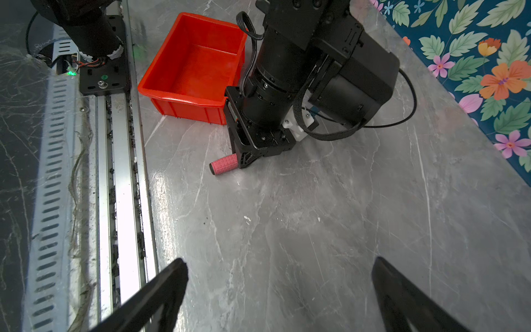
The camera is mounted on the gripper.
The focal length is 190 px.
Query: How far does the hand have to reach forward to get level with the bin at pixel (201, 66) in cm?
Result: Approx. 38.2 centimeters
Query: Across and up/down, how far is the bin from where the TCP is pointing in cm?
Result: Left: 15.1 centimeters, up: 8.4 centimeters
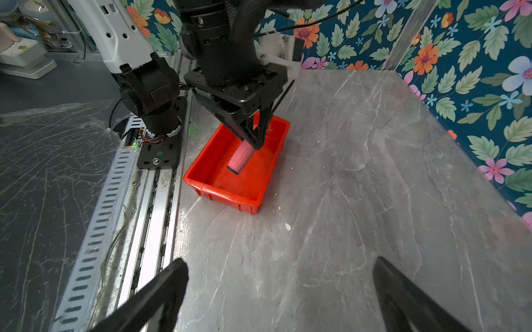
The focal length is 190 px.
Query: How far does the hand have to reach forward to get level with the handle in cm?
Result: Approx. 17.7 centimeters
